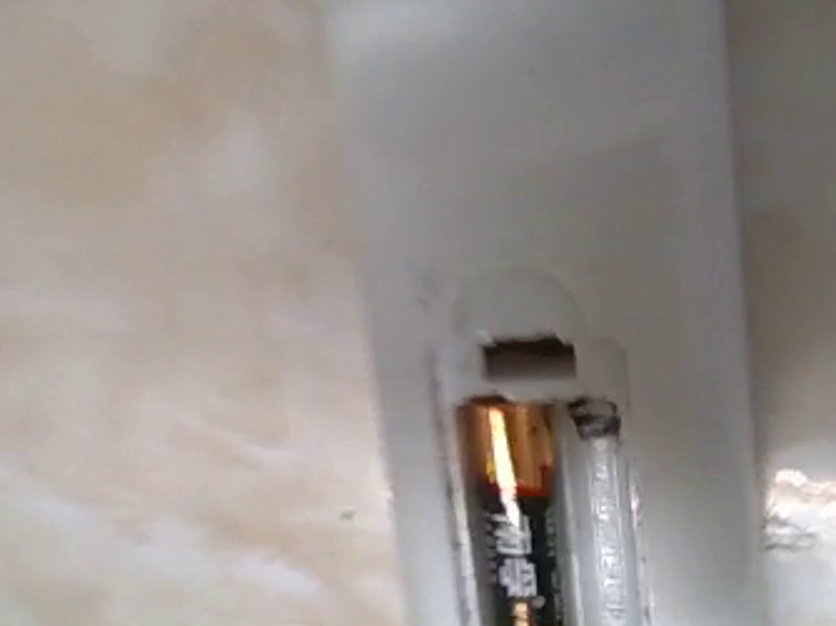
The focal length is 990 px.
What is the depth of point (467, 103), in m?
0.12
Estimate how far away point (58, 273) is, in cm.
17.0
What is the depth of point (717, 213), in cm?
11.4
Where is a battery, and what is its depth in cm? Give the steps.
Position in the image: (507, 440)
Opposite edges: (474, 552), (556, 547)
Apparent size = √((556 - 474)² + (552 - 547)²) = 82 px
True size ≈ 1.1 cm
Depth = focal length × true size / apparent size = 990 × 1.1 / 82 = 13.3 cm
